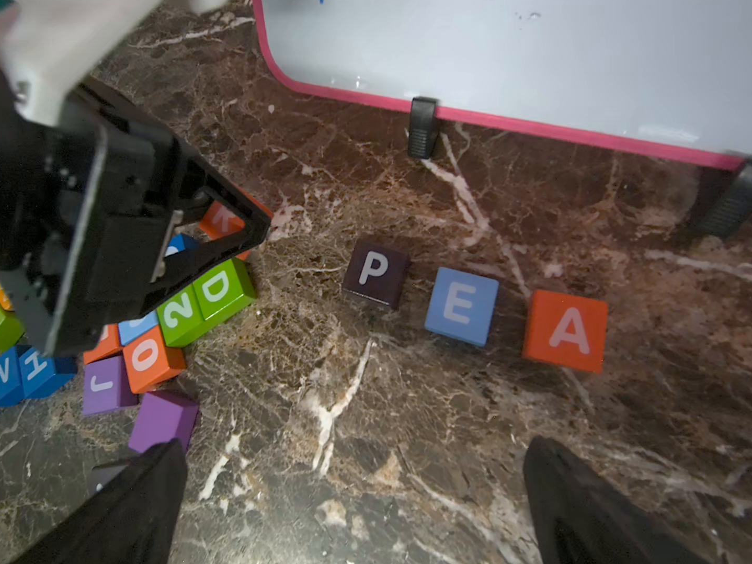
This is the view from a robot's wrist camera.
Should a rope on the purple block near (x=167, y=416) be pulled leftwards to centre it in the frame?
no

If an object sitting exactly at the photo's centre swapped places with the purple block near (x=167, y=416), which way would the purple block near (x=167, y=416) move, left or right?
right

